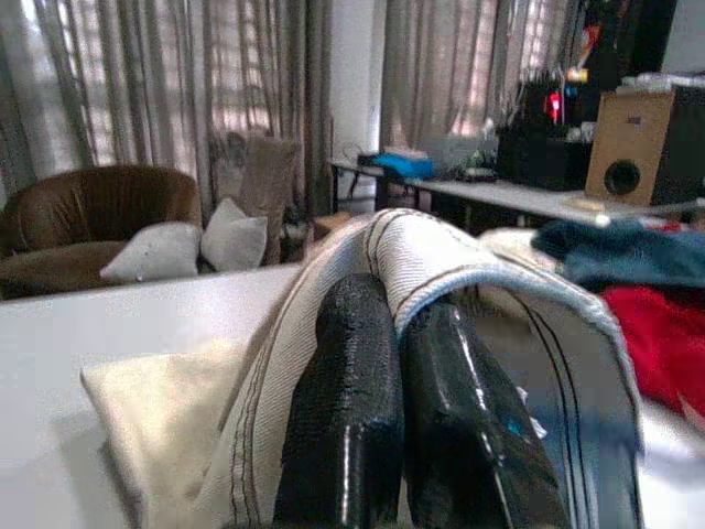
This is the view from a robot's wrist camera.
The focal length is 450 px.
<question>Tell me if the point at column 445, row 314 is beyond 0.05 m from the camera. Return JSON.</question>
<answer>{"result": true}</answer>
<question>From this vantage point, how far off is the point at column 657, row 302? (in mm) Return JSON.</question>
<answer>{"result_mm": 480}</answer>
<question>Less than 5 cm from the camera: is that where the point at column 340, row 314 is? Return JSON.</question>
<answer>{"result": false}</answer>
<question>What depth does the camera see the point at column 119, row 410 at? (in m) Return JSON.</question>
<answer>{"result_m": 0.339}</answer>
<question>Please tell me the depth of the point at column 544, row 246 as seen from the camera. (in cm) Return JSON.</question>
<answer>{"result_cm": 75.1}</answer>
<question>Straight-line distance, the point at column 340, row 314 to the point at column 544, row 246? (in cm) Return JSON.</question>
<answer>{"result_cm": 75.0}</answer>
